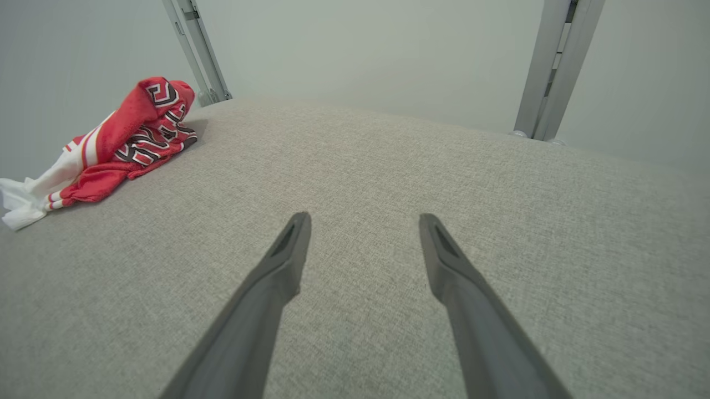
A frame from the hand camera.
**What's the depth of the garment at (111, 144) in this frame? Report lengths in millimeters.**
Its depth is about 269 millimeters.

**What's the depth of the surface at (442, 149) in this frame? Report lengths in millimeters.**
Its depth is about 266 millimeters.

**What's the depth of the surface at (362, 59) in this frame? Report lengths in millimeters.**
Its depth is about 639 millimeters.

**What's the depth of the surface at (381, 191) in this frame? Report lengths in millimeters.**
Its depth is about 217 millimeters.

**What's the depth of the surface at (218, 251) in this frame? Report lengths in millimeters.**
Its depth is about 188 millimeters.

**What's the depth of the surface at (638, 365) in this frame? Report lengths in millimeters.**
Its depth is about 108 millimeters.

